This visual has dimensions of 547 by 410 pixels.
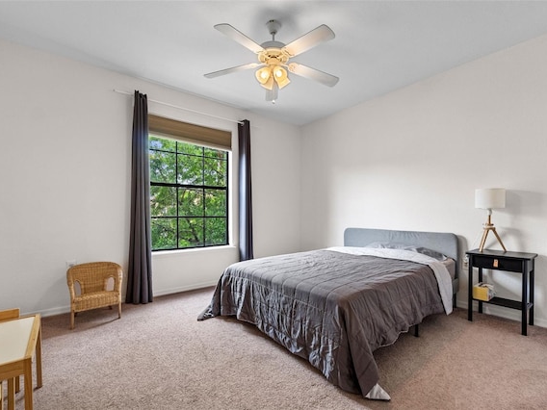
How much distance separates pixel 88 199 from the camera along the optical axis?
3.46 metres

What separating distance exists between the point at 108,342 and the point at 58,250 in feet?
4.40

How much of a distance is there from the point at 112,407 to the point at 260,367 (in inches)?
38.7

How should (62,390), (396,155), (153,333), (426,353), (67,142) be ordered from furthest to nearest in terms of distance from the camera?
(396,155) > (67,142) > (153,333) > (426,353) > (62,390)

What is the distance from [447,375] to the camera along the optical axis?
2.02 metres

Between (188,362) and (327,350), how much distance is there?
111 centimetres

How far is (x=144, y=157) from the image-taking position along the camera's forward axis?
374 centimetres

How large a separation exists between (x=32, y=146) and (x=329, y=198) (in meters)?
4.14

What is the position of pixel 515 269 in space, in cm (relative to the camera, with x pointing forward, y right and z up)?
(265, 232, -62)

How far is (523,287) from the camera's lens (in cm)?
259

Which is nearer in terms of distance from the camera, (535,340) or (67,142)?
(535,340)

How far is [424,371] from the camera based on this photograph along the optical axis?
6.83 feet

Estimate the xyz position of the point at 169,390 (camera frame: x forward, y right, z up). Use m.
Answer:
(1.93, -0.70, -1.25)

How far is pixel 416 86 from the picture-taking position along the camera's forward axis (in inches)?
150

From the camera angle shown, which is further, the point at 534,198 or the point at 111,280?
the point at 111,280

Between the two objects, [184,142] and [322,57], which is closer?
[322,57]

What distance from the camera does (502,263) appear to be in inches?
108

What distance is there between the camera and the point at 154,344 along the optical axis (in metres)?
2.57

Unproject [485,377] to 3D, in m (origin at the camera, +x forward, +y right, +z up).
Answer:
(1.98, 1.51, -1.23)

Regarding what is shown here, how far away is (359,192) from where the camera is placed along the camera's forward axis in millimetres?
4580

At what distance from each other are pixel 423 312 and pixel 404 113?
2708mm

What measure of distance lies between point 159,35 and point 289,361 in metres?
3.24

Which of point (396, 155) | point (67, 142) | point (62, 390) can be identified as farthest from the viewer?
point (396, 155)
